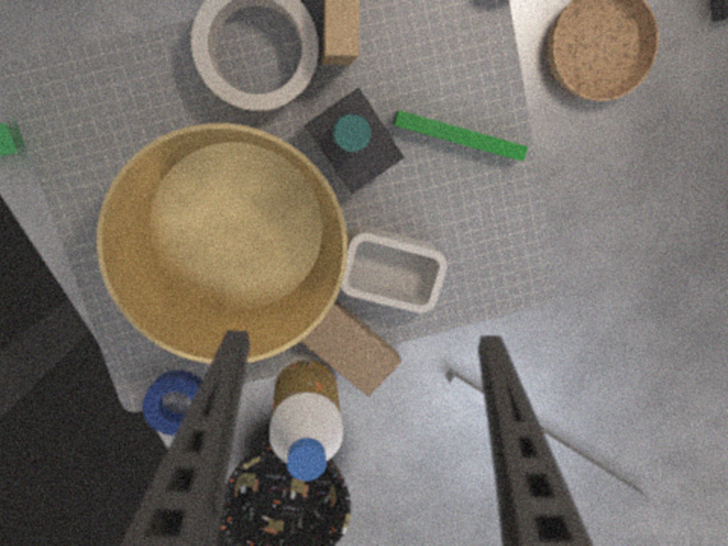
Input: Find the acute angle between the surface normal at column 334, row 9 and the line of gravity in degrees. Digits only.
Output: 1
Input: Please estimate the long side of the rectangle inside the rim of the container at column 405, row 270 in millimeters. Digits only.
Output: 78
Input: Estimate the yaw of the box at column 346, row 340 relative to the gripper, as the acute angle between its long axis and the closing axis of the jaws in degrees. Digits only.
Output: 42
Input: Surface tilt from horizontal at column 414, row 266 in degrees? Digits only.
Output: 0
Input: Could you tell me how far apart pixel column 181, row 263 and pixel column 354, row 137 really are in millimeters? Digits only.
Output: 221
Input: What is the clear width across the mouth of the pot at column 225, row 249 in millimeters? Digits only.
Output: 185
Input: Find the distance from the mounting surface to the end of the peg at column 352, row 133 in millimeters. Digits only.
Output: 50
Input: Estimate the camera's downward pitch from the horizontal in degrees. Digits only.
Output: 75
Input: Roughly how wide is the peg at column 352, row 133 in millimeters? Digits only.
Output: 27
